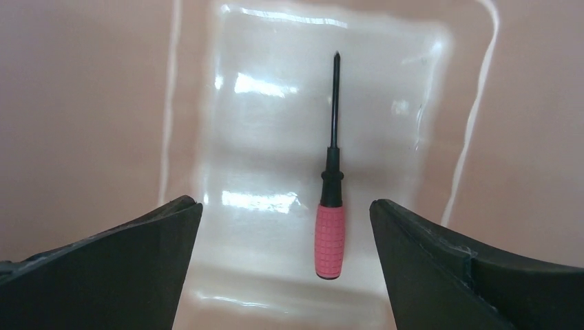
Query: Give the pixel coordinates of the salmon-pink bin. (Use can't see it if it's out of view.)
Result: (x=82, y=104)
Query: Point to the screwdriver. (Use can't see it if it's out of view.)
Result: (x=330, y=234)
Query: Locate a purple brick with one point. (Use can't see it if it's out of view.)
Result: can't see it
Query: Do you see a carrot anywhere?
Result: No.
